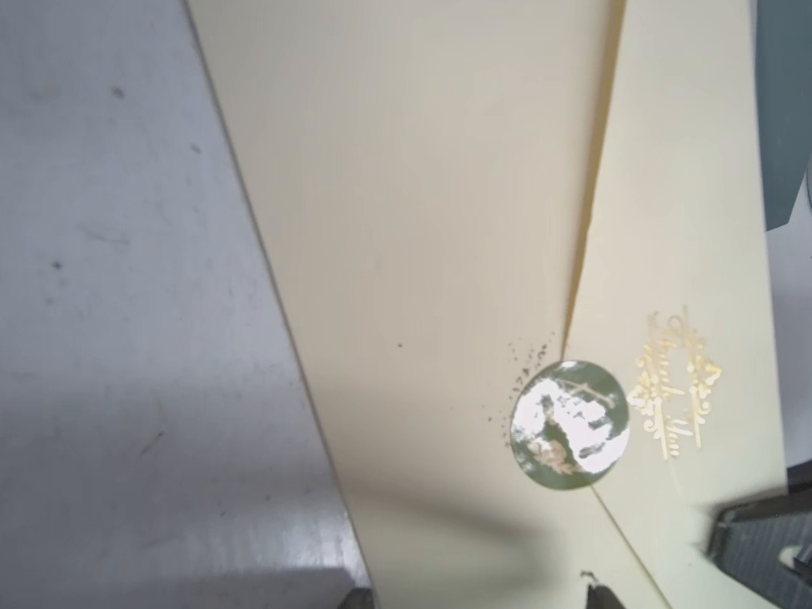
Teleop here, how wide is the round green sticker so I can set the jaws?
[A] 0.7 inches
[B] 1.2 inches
[B] 1.2 inches
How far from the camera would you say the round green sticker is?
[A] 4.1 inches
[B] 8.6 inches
[A] 4.1 inches
